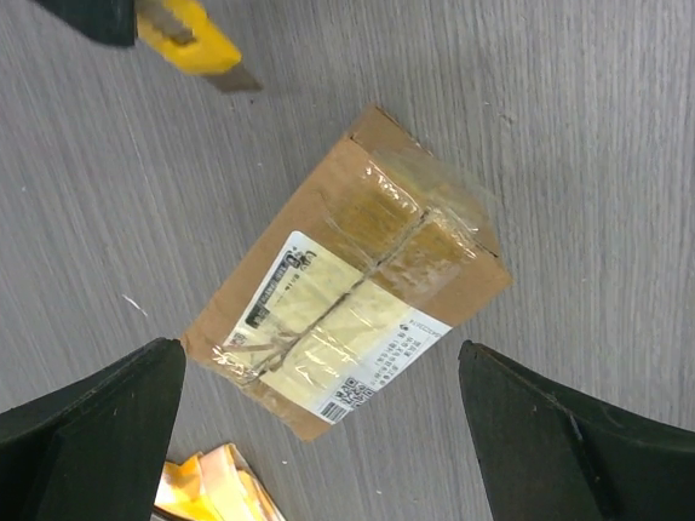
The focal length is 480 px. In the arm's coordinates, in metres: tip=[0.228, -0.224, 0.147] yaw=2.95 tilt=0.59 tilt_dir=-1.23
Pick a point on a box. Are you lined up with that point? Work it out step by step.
Box: pixel (377, 258)
Spot straight below the gripper: (355, 303)
Error right in the image ~ 0.008 m
Error up in the image ~ 0.019 m
Image right, in the arm's axes = (cos(yaw), sin(yaw)) = (cos(2.95), sin(2.95)) = (-0.982, 0.190)
Image up, in the arm's axes = (-sin(yaw), cos(yaw)) = (-0.190, -0.982)
Move = error right * image right + error up * image up = 0.008 * (-0.982, 0.190) + 0.019 * (-0.190, -0.982) = (-0.011, -0.017) m
New position = tip + move = (0.228, -0.224) + (-0.011, -0.017) = (0.217, -0.241) m
Length of the move = sqrt((-0.011)**2 + (-0.017)**2) = 0.02025 m
Lined up (within 0.02 m)? 0.02025 >= 0.02, so no
